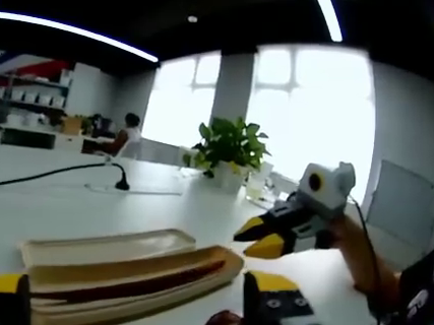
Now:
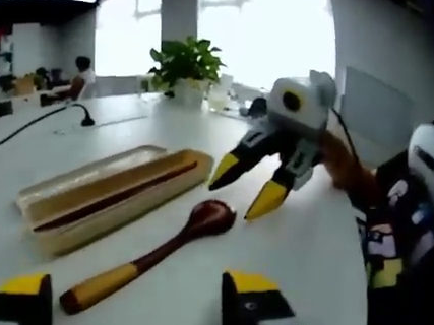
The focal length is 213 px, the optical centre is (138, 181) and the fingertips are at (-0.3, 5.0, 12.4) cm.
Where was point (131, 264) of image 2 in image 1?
out of view
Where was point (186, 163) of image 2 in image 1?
[213, 260]
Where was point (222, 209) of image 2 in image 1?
[237, 324]
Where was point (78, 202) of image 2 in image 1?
[88, 279]
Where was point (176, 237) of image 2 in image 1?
out of view
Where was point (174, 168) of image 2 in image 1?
[199, 264]
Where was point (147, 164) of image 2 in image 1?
[172, 255]
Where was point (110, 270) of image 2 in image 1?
out of view
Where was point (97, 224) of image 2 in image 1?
[100, 313]
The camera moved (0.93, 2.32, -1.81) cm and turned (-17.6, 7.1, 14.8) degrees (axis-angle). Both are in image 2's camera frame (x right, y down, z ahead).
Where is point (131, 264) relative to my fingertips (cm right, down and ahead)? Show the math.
Match in image 1: out of view, so can't triangulate
Depth by eye ≈ 14.1 cm
Right of the camera ≈ -0.5 cm
Down from the camera ≈ 5.8 cm
From the fingertips = (right, down, depth) − fingertips = (-0.5, 5.8, 14.1) − (-0.3, 5.0, 12.4) = (-0.2, 0.8, 1.7) cm
Between the fingers? no
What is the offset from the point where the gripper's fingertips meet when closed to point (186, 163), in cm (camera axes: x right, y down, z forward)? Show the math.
Match in image 1: (213, 260)
Lens distortion: too large to triangulate
Depth by eye ≈ 30.2 cm
Right of the camera ≈ 6.9 cm
Down from the camera ≈ -2.7 cm
From the fingertips = (right, down, depth) − fingertips = (6.9, -2.7, 30.2) − (-0.3, 5.0, 12.4) = (7.2, -7.7, 17.8) cm
Between the fingers? no
